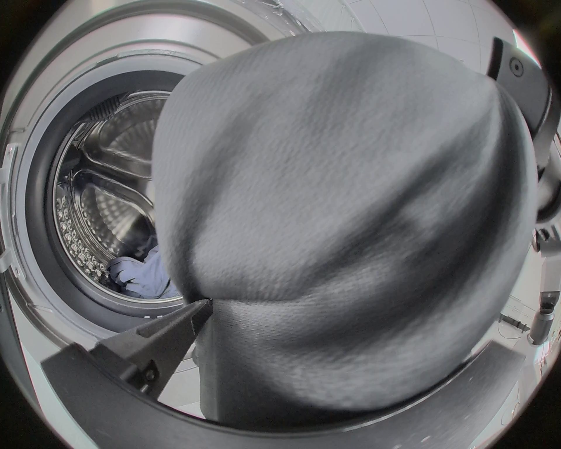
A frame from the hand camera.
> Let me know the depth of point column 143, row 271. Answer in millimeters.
221
